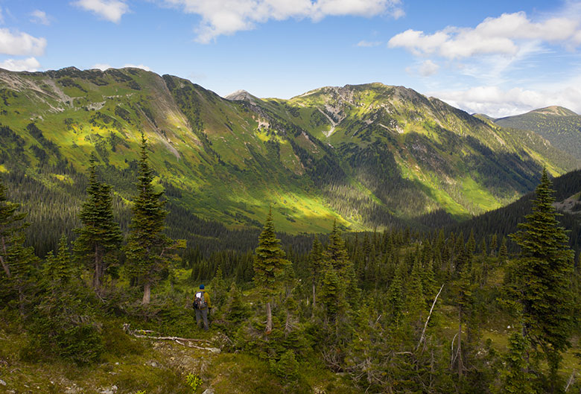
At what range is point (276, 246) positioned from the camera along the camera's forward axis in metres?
24.7

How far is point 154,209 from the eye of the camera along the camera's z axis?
25.3 meters

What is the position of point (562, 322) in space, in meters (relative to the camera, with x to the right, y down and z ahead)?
(19.40, 8.97, 19.53)

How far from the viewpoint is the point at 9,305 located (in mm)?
17672

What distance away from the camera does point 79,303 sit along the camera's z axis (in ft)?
53.1

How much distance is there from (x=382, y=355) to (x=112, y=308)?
21.8m

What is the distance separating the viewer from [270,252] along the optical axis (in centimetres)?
2472

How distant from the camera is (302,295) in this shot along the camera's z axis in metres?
70.9

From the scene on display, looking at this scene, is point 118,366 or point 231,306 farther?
point 231,306

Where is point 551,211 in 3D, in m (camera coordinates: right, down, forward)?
(19.87, 1.13, 20.86)

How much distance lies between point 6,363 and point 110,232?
55.3 ft

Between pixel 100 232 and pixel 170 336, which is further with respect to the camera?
pixel 100 232

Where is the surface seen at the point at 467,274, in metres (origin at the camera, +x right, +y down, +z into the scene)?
(17.02, 7.45, 26.38)

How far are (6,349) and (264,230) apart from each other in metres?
17.0

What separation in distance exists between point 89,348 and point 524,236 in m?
30.2

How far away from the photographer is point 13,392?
10.7 meters

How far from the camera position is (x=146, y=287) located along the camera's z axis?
81.2 feet

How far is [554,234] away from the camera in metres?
20.0

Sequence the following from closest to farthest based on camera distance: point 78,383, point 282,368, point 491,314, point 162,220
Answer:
1. point 78,383
2. point 282,368
3. point 162,220
4. point 491,314

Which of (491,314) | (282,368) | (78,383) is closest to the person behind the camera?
(78,383)

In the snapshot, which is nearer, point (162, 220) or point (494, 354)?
point (494, 354)

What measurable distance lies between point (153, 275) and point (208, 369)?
1110 cm

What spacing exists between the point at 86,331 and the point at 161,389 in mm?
5312
